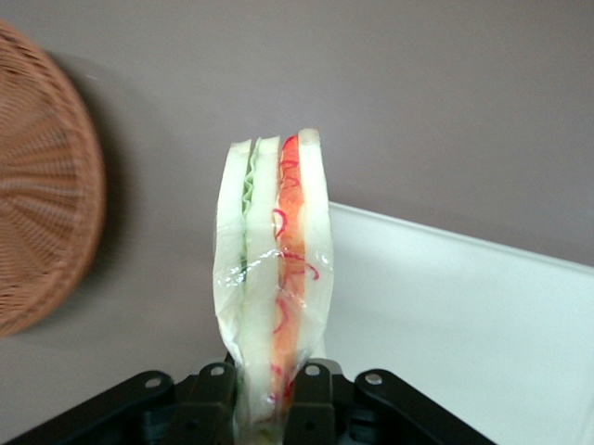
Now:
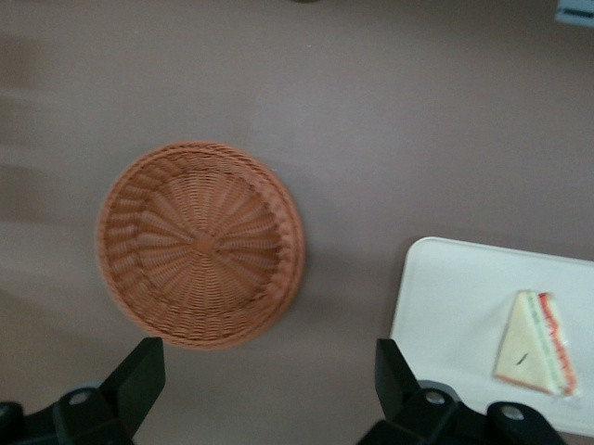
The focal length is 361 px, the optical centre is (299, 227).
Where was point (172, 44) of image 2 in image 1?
out of view
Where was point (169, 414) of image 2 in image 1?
out of view
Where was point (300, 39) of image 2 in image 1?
out of view
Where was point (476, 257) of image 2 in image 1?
[381, 237]
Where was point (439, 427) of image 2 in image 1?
on the gripper
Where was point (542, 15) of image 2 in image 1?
out of view
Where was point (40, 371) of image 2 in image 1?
out of view
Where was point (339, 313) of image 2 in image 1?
[177, 303]
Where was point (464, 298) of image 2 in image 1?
[359, 295]
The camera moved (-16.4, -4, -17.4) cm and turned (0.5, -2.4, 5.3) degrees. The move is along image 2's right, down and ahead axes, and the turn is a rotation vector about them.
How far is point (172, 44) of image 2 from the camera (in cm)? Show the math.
Match in image 1: out of view, so can't triangulate
Estimated depth ≈ 51.7 cm
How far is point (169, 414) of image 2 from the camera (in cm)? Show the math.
Match in image 1: out of view, so can't triangulate
Estimated depth ≈ 58.5 cm
